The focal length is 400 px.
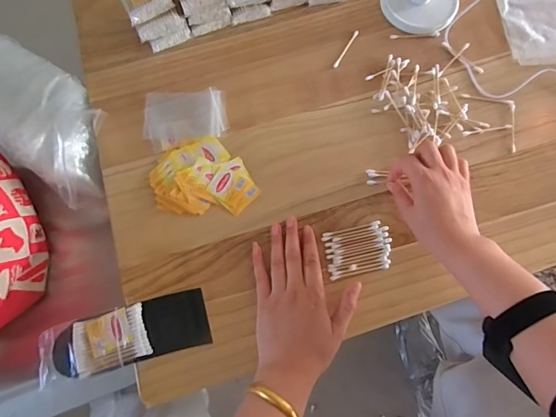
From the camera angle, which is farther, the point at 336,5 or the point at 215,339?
the point at 336,5

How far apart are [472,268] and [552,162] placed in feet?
0.82

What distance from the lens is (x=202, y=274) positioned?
494mm

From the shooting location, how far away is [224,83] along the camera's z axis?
0.54 meters

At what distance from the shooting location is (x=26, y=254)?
20.01 inches

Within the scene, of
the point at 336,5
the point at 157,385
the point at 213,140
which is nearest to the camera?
the point at 157,385

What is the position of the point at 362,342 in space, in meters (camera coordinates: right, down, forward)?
(0.203, 0.312, 0.937)

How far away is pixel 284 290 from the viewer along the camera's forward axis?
45.4 cm

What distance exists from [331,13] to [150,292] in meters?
0.46

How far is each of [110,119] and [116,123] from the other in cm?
1.1

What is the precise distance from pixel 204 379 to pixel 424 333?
48.1 centimetres

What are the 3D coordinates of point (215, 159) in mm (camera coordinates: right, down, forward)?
(-79, -65, 519)

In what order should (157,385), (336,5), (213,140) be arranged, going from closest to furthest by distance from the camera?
1. (157,385)
2. (213,140)
3. (336,5)

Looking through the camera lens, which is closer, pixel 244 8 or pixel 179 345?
pixel 179 345

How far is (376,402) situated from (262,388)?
2.089 ft

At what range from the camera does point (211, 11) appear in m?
0.54

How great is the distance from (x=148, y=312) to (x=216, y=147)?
0.705 feet

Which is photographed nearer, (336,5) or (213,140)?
(213,140)

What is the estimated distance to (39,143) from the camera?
1.749 ft

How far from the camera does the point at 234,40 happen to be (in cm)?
56.5

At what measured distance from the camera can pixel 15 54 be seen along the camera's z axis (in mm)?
545

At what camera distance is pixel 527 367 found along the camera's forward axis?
0.32m

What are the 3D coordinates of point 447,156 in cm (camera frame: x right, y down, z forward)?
(20.1, -6.2, 44.9)
